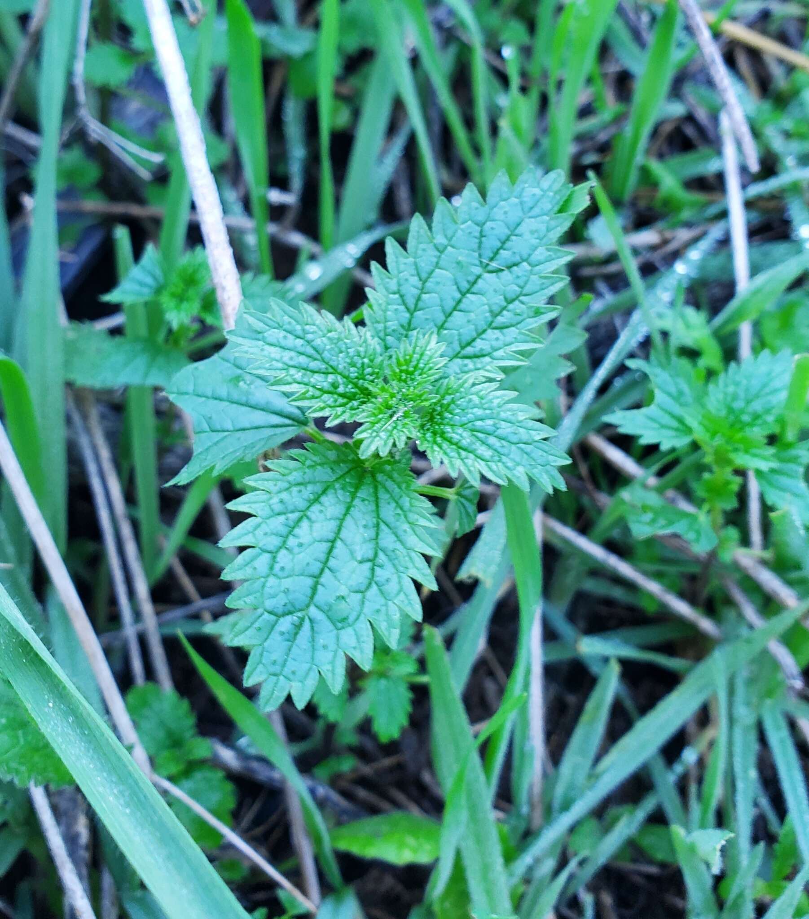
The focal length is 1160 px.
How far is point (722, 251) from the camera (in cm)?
24.7
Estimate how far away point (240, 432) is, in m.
0.172
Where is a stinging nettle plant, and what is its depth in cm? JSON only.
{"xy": [397, 400], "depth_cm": 16.6}
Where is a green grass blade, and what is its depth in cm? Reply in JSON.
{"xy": [141, 419], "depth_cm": 21.6}
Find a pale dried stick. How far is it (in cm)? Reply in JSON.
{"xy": [741, 282], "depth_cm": 23.2}
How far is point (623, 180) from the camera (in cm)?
25.1
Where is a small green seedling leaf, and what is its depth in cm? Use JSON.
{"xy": [391, 838], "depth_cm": 19.4}
